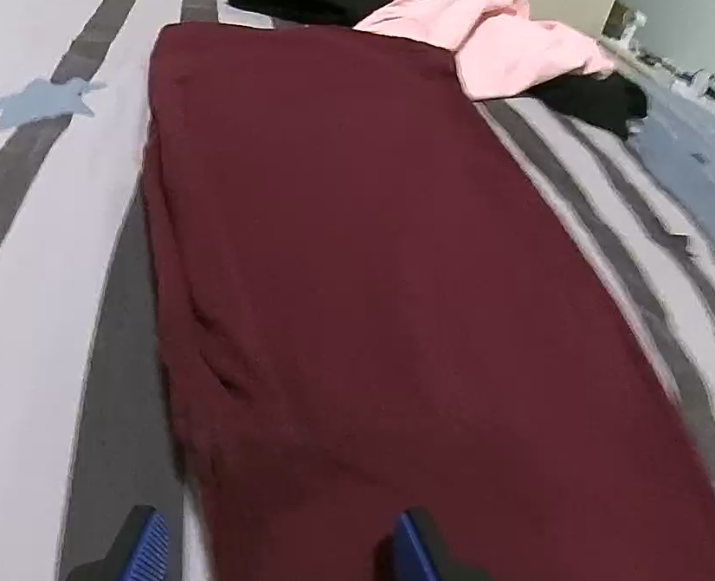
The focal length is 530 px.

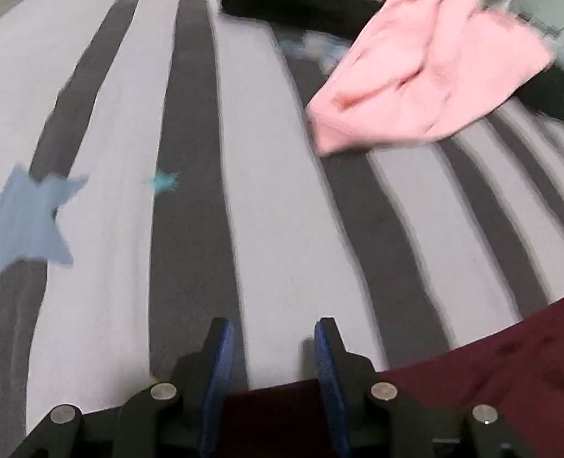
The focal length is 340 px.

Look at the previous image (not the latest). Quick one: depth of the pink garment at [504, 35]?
Roughly 57.3 cm.
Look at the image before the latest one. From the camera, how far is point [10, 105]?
Close to 32.0 cm.
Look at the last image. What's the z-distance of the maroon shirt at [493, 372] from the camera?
13.1 cm or so.
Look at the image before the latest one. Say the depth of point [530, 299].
About 26.8 cm.
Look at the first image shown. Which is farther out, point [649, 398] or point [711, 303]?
My answer is point [711, 303].
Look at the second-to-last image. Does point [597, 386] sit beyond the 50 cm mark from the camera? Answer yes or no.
No
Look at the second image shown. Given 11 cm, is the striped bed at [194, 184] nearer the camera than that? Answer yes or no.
No
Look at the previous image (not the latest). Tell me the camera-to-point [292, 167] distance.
Around 29.6 cm.
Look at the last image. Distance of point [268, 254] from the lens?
Point [268, 254] sits about 16.7 cm away.
